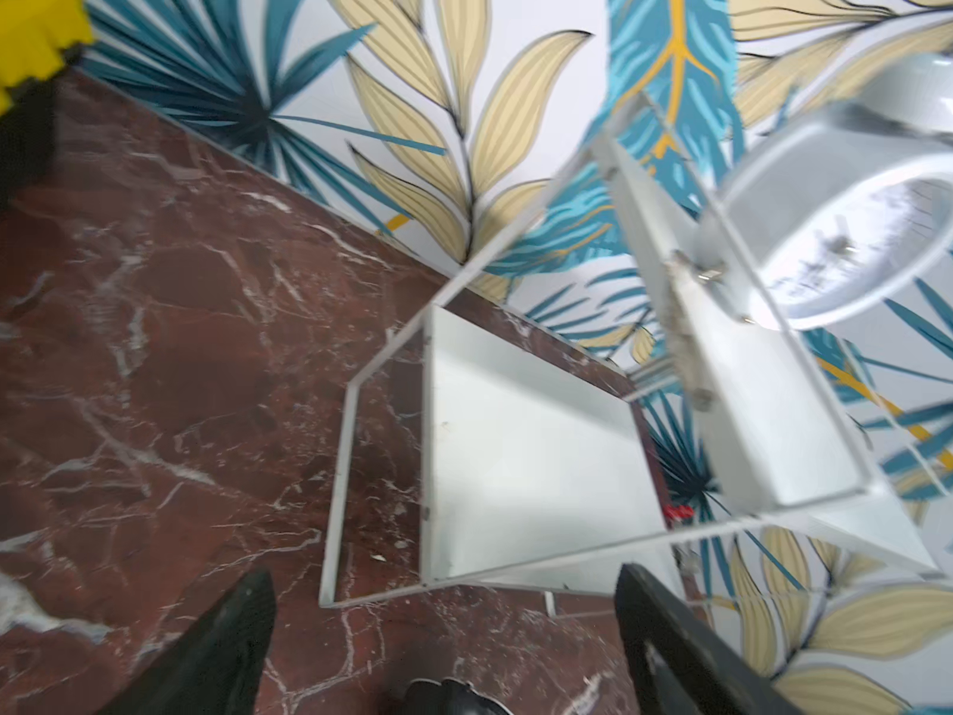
[request] Can you tell me the distance from the gripper's fingers to the white clock located at (864, 187)? (Unit: cm)
[reply] Something like 19.2 centimeters.
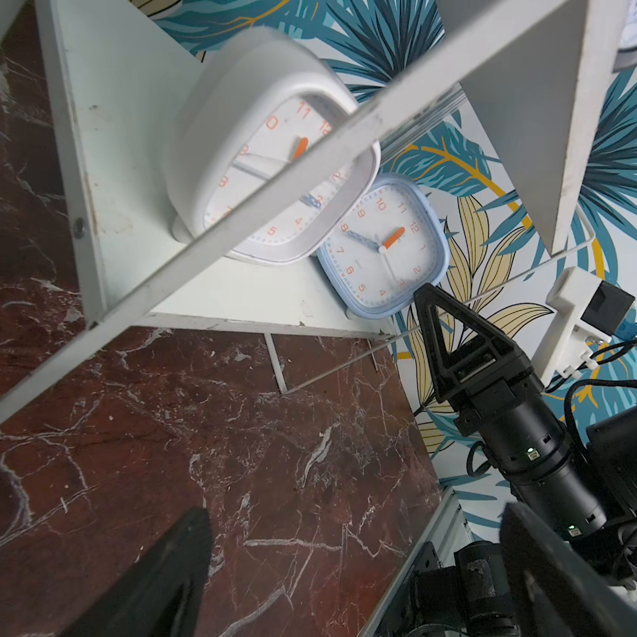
[request] Can you tell me the distance from the gripper's fingers to the light blue clock located at (382, 253)? (Unit: cm)
[reply] Something like 21.8 centimeters.
